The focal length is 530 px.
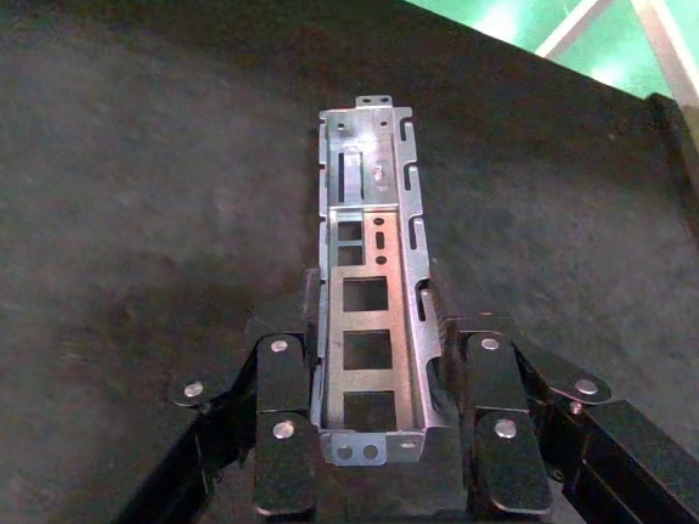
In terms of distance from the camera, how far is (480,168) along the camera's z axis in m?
0.24

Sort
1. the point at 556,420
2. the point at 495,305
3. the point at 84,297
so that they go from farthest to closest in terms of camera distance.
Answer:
the point at 495,305, the point at 84,297, the point at 556,420

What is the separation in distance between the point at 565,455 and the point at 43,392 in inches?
5.13

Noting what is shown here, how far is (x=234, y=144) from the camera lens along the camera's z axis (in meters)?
0.19

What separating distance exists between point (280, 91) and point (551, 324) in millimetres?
146

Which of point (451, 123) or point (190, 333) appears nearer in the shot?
point (190, 333)

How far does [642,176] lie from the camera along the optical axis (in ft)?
0.95

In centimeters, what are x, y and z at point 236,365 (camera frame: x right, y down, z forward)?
(-2.5, 2.3, 11.5)

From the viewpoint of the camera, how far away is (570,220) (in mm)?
253

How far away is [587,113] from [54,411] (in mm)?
287

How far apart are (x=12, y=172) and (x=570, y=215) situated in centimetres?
22.8

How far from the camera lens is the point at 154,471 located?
0.09 m

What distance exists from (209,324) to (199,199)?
0.142 ft

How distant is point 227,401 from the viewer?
108mm

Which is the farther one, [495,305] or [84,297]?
[495,305]

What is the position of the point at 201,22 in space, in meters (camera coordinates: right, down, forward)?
(-0.058, -0.093, 0.206)

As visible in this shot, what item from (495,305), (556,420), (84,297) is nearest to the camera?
(556,420)

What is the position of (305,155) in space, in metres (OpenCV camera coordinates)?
(-0.017, -0.041, 0.204)

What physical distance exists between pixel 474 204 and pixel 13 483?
0.622 ft

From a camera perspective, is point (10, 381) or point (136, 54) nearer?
point (10, 381)

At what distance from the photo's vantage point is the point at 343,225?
0.19 metres

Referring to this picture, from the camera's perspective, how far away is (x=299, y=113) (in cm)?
21.0

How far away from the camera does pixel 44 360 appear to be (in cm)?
14.1
